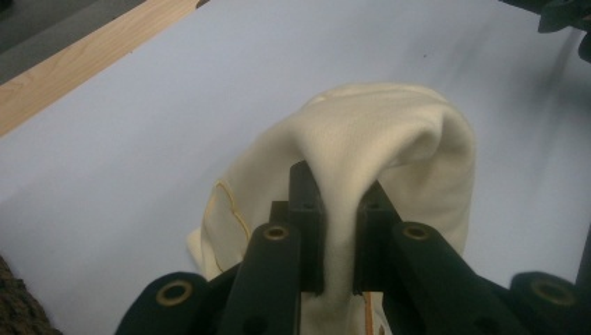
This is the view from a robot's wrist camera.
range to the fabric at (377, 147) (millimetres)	84
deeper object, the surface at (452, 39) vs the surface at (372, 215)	surface at (452, 39)
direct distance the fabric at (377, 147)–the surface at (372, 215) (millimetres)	20
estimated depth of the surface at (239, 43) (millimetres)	377
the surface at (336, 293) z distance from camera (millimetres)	82
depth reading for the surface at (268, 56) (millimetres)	367
